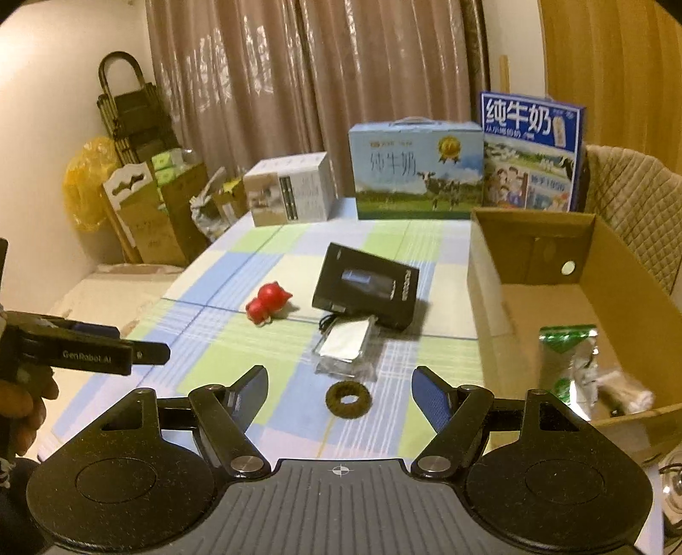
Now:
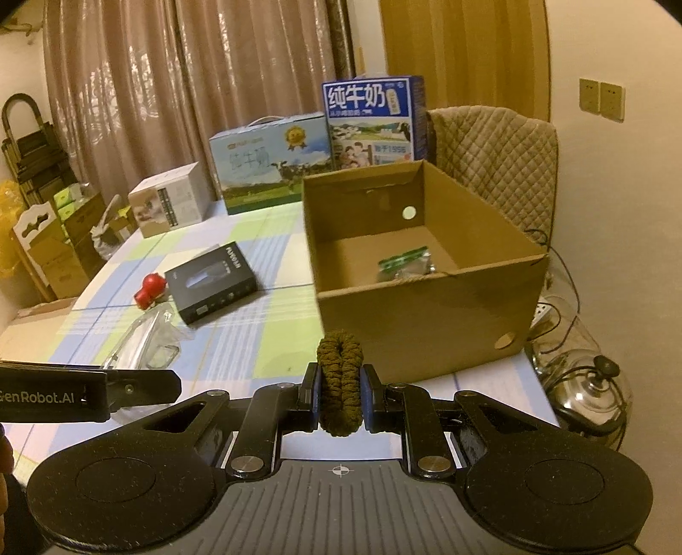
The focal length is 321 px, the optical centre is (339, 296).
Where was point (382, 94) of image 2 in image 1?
[549, 120]
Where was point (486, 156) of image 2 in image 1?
[631, 207]
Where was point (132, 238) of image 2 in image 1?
[241, 222]
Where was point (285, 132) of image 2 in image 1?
[439, 141]
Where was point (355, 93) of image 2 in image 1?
[518, 111]
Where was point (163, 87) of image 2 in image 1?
[280, 62]
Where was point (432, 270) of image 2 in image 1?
[595, 353]
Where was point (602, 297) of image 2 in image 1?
out of view
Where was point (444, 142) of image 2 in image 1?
[596, 184]
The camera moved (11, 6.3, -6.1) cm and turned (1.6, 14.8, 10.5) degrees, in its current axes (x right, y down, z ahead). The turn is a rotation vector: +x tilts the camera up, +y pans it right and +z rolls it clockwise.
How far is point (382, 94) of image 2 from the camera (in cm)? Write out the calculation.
In image 1: (549, 120)
Lens distortion: too large to triangulate
Estimated depth: about 58.2 cm
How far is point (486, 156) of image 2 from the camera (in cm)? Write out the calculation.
In image 1: (631, 207)
Lens distortion: too large to triangulate
Estimated depth: about 72.3 cm
